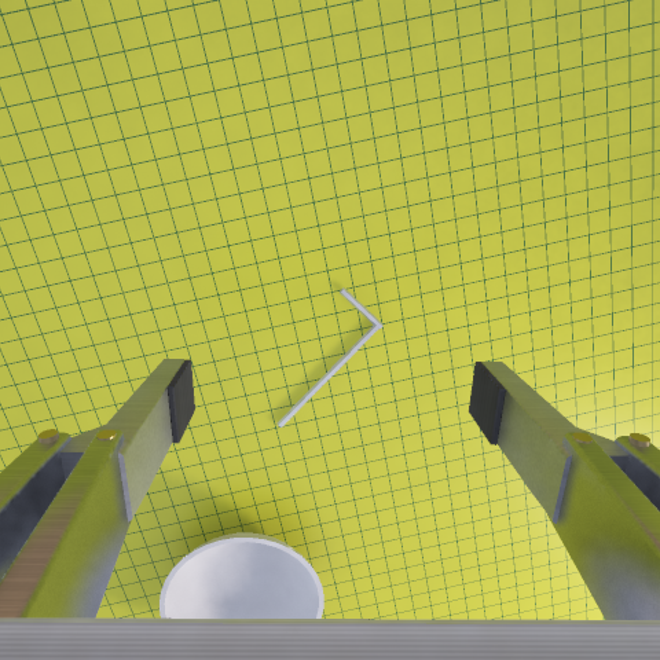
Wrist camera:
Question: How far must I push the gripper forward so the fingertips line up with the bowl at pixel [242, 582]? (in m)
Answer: 0.062

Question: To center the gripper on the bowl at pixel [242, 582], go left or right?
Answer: left

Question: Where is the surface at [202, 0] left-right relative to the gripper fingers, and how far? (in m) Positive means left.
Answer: 0.058

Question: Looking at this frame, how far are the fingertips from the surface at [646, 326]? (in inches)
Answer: 8.3

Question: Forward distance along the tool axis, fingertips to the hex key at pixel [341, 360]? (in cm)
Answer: 7.5

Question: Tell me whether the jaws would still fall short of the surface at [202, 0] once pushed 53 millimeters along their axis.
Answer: yes

